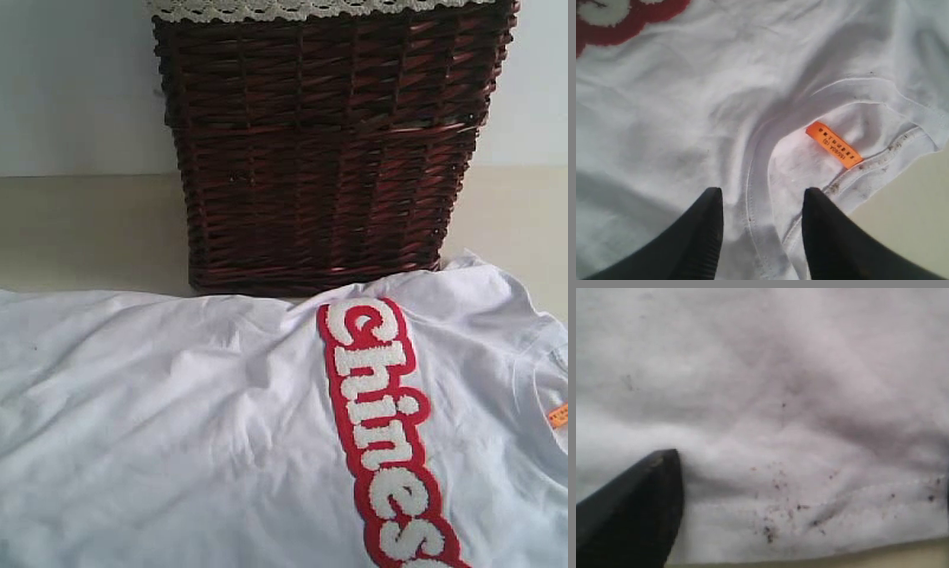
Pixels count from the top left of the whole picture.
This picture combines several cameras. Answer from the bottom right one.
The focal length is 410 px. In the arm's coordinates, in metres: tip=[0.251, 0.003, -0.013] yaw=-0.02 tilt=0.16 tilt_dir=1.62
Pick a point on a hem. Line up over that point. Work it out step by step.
Hem: pixel (822, 521)
Spot straight below the gripper: (818, 477)
Offset right in the image ~ 0.001 m
Offset up in the image ~ -0.013 m
Image right, in the arm's axes = (cos(yaw), sin(yaw)) = (cos(-0.02), sin(-0.02)) = (1.000, -0.020)
Image up, in the arm's axes = (-sin(yaw), cos(yaw)) = (0.020, 1.000)
Move = offset right * image right + offset up * image up = 0.001 * (1.000, -0.020) + (-0.013) * (0.020, 1.000) = (0.001, -0.013) m
Target = tip + move = (0.251, 0.003) + (0.001, -0.013) = (0.252, -0.010) m
Distance to move = sqrt(0.001**2 + (-0.013)**2) = 0.013 m
Lined up already (within 0.02 m)? 0.013 < 0.02, so yes
